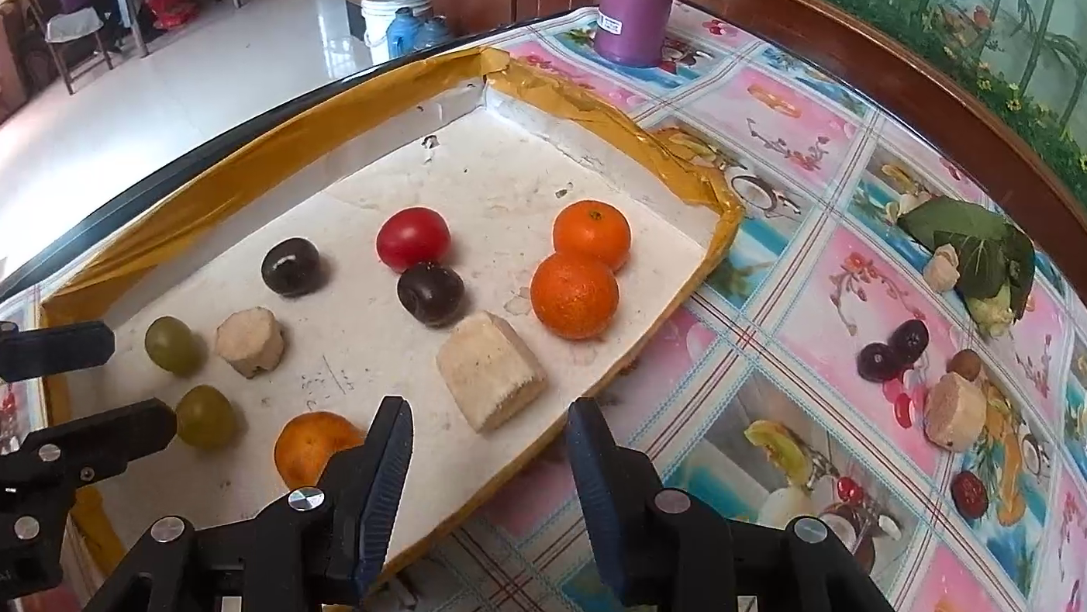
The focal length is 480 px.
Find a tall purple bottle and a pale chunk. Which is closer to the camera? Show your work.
Tall purple bottle: pixel (624, 32), depth: about 34.5 cm
Pale chunk: pixel (490, 371), depth: about 15.6 cm
Comparison: 15.6 < 34.5
Closer to the camera: pale chunk
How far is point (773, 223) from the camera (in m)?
0.245
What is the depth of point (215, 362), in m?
0.186
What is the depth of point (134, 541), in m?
0.132
